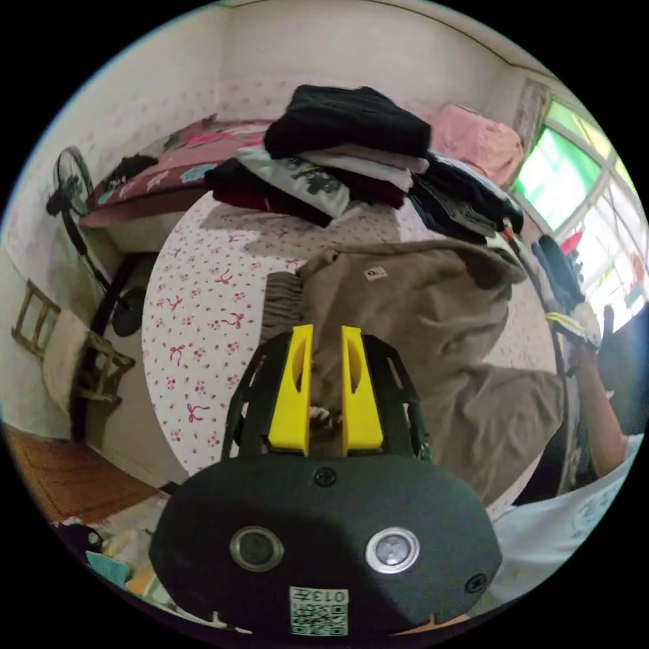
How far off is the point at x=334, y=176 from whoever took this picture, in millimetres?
The depth is 333 mm.
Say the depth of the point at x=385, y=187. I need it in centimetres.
35.9 cm, roughly.
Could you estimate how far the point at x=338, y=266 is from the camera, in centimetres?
Maybe 27.6 cm.
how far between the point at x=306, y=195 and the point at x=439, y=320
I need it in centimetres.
Around 32.1 cm.
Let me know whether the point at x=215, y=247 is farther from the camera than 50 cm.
No.
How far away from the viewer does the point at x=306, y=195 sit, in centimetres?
29.7 cm, roughly.
